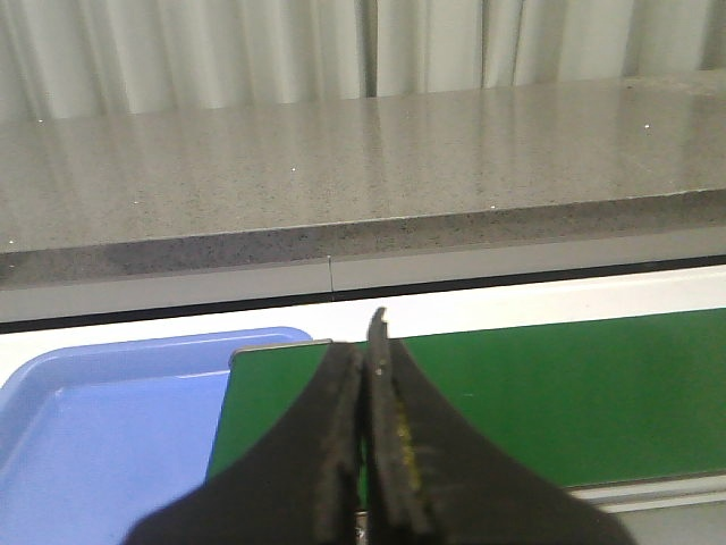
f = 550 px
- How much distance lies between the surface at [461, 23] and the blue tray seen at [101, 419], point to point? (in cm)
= 92.5
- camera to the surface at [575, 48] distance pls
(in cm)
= 114.7
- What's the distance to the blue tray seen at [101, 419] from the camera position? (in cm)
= 47.1
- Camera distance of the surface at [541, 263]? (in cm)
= 62.0
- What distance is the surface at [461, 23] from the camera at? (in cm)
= 107.3
